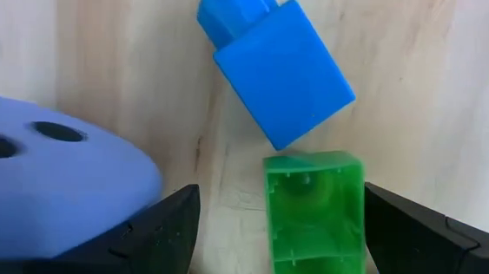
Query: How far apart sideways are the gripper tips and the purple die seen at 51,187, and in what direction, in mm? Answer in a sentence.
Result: The sideways correction needed to align the end effector with the purple die seen at 51,187 is 59 millimeters left.
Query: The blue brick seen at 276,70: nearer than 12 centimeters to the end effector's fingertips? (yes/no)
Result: Yes.
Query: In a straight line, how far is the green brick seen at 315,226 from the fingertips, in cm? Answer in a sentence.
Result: The distance from the fingertips to the green brick seen at 315,226 is 1.7 centimeters.
